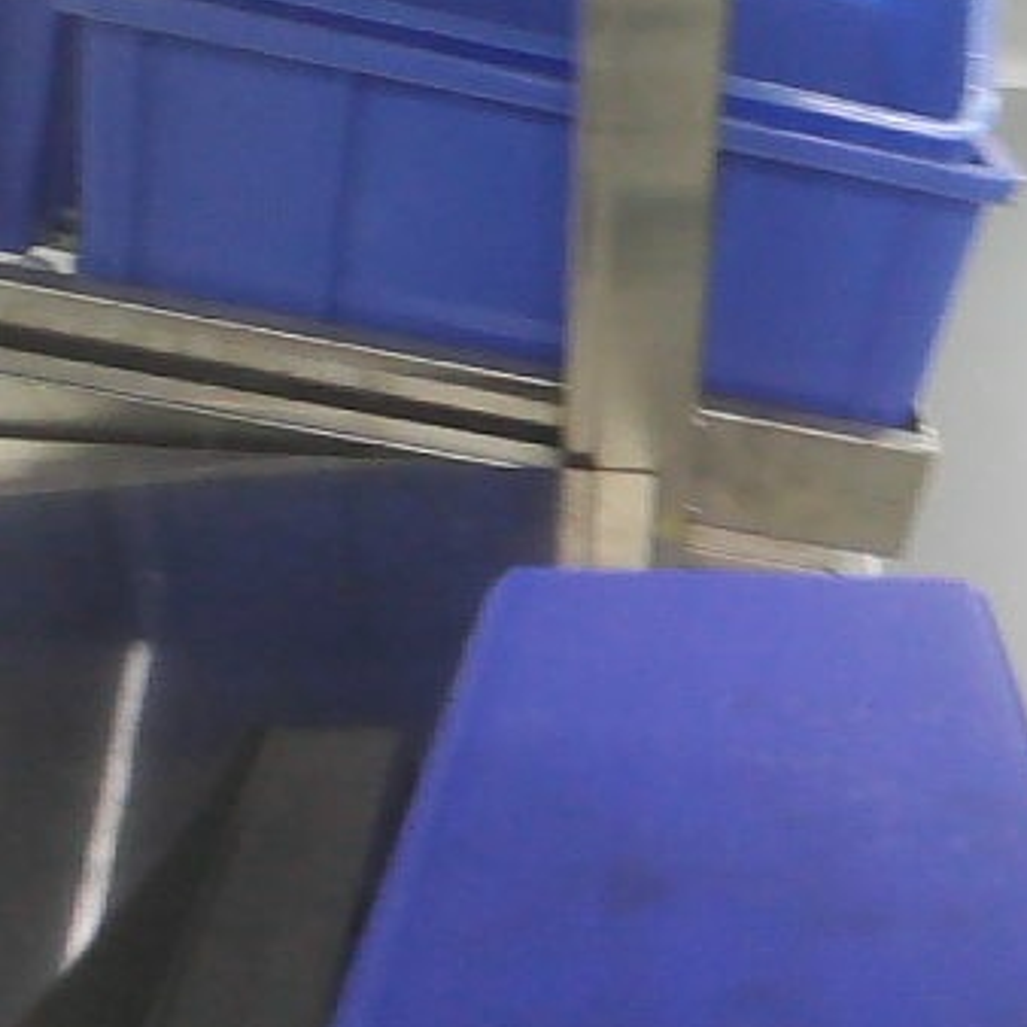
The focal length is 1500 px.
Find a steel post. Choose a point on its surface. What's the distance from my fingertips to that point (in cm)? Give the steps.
Where the fingertips would meet: pixel (726, 793), depth ≈ 12.0 cm
Steel post: pixel (657, 135), depth ≈ 65.3 cm
Ahead = object depth − fingertip depth = 65.3 − 12.0 = 53.3 cm
Right of the fingertips ≈ -2.9 cm
Down from the fingertips ≈ -15.3 cm
Distance = √(ahead² + right² + down²) = √(53.3² + (-2.9)² + (-15.3)²) = 55.5 cm
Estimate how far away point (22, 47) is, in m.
0.766
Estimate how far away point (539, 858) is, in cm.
9.3
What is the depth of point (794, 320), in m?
0.764
